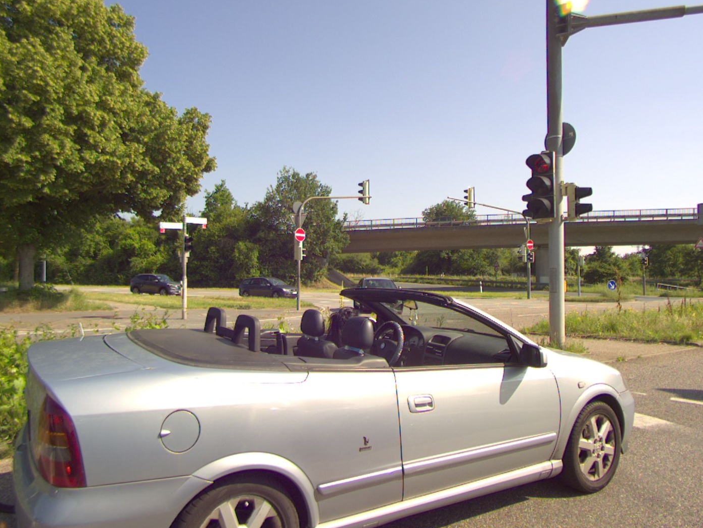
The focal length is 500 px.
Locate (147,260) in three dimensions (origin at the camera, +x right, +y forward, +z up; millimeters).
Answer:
(-21766, 51160, 334)

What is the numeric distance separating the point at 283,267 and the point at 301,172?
9596 mm

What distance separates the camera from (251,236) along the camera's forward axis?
49.7 meters

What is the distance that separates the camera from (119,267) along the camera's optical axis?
53821 mm

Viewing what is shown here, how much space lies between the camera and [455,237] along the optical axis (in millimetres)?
57702

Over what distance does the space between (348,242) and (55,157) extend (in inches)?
1760

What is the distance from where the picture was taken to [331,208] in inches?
1989

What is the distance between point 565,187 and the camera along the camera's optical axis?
29.4 ft

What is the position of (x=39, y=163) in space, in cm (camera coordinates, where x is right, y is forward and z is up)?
(-1048, 1584, 324)

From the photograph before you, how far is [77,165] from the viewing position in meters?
16.8

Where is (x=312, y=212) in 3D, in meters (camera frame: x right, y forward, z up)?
(-3.89, 48.85, 4.94)

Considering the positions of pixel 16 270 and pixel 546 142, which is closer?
pixel 546 142

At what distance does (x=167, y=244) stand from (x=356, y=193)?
34.5 metres

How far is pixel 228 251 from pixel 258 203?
5.58 metres

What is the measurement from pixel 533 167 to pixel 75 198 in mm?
19055

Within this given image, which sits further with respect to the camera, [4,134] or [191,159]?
[191,159]

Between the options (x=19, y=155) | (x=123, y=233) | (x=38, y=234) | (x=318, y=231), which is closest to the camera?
(x=19, y=155)

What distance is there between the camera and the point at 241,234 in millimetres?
49497

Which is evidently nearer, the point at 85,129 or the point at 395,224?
the point at 85,129

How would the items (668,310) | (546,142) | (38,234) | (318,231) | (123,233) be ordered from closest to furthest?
(546,142), (668,310), (38,234), (318,231), (123,233)

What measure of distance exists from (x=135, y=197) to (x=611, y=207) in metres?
47.8

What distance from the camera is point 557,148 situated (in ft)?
30.1

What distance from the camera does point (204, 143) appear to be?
2095 cm
